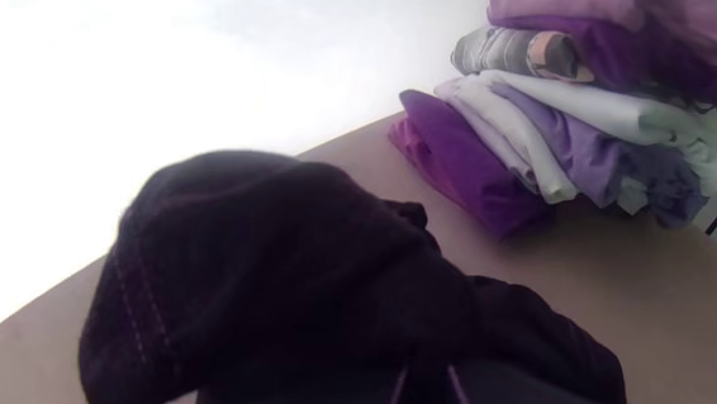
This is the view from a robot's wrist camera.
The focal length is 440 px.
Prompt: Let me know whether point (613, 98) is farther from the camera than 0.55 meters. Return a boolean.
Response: False

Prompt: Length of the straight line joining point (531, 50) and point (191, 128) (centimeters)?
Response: Around 34.9 centimeters, point to point.

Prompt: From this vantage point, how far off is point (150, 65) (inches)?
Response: 15.1 inches or so.

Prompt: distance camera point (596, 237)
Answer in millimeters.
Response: Approximately 377 millimeters.

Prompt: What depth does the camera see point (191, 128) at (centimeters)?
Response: Roughly 45.3 centimeters.

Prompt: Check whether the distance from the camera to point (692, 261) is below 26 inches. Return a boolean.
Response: True

